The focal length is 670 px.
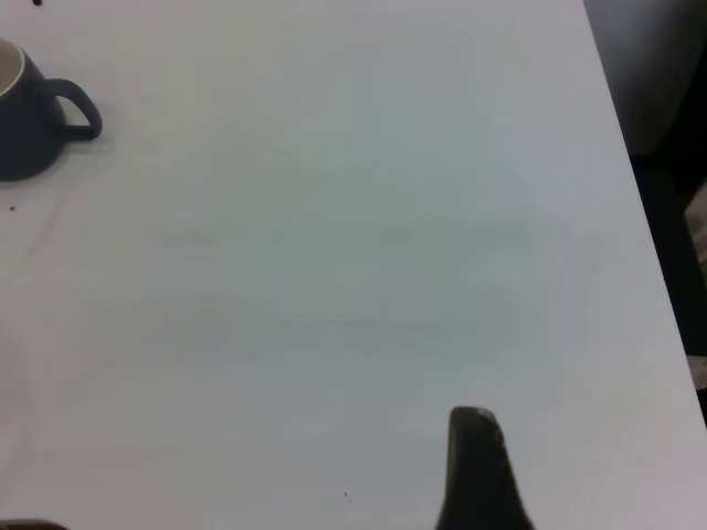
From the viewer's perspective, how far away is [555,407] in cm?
47.8

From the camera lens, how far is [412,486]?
0.450 metres

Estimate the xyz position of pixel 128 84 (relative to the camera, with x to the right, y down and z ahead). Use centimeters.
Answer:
(-20.0, -17.1, 62.0)

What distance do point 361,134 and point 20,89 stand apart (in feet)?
0.889

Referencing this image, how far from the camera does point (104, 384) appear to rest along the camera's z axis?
1.578ft

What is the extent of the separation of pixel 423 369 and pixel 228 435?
0.146 meters

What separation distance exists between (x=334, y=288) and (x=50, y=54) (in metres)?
0.364

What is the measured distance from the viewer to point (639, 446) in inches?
18.32

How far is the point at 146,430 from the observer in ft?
1.529

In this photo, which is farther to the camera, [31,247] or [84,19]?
[84,19]

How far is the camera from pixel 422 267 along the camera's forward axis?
1.744ft

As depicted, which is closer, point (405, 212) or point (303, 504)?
point (303, 504)

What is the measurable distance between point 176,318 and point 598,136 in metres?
0.394

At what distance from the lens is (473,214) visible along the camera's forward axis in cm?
55.7

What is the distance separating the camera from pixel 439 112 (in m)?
0.610

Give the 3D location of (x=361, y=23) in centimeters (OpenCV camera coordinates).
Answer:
(1.4, -24.3, 66.4)

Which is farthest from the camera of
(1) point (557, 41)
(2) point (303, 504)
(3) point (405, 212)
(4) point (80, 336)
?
(1) point (557, 41)

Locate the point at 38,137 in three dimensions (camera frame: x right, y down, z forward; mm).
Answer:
(-243, -105, 533)

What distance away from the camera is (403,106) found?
2.011 feet

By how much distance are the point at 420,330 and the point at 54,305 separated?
0.276 m

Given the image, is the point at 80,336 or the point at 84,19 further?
the point at 84,19

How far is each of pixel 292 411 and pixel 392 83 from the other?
0.324 metres

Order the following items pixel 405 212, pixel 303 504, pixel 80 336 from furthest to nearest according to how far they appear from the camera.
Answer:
pixel 405 212 → pixel 80 336 → pixel 303 504
